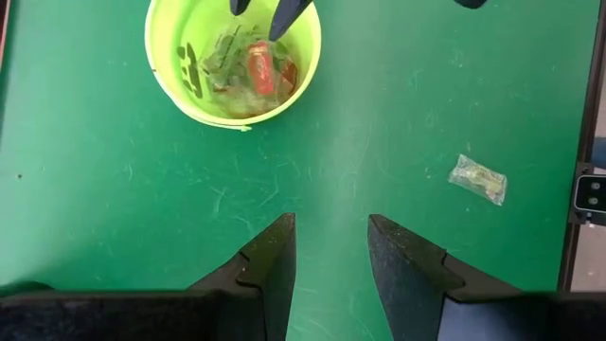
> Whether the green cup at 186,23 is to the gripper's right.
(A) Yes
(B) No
B
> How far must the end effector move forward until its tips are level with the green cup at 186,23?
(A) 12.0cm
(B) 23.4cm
B
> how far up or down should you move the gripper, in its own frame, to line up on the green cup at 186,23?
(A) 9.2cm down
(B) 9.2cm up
B
